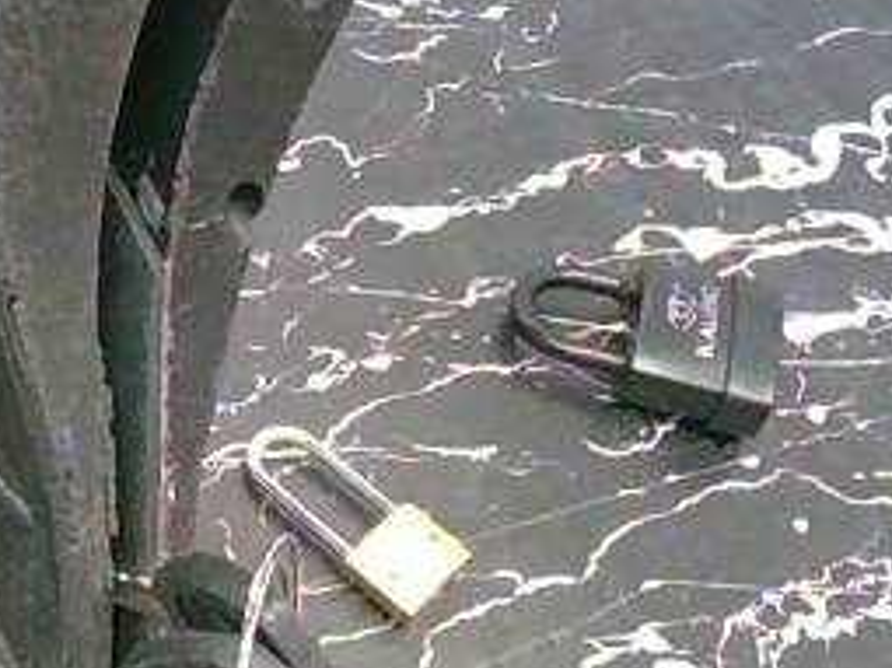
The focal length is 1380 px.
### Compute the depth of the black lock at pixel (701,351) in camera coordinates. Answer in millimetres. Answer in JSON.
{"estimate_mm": 442}

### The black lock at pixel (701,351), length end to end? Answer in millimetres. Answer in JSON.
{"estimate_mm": 89}

